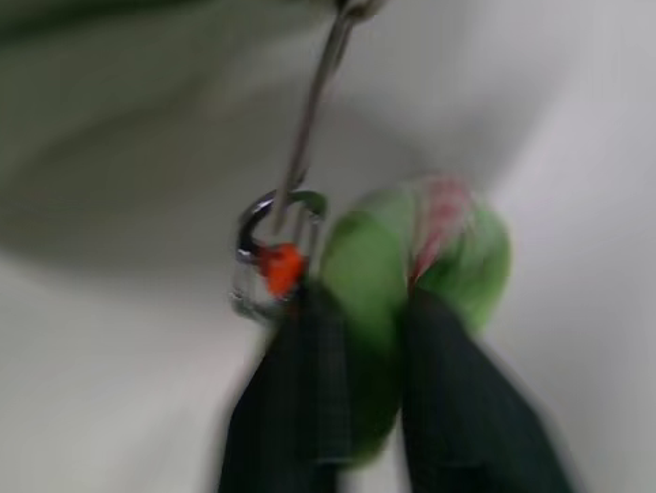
The spot at pixel <459, 199> lies at roughly 0.114 m from the camera.
The distance between the lens and the spot at pixel <406, 338> is 0.079 m.
distance from the spot at pixel <459, 199> to the spot at pixel <404, 421> is roughly 0.055 m
The spot at pixel <302, 312> is at a depth of 0.081 m.
Between the spot at pixel <471, 345> and the spot at pixel <406, 338>, the distance is 0.009 m.
The camera is separated from the spot at pixel <404, 421> by 0.074 m.
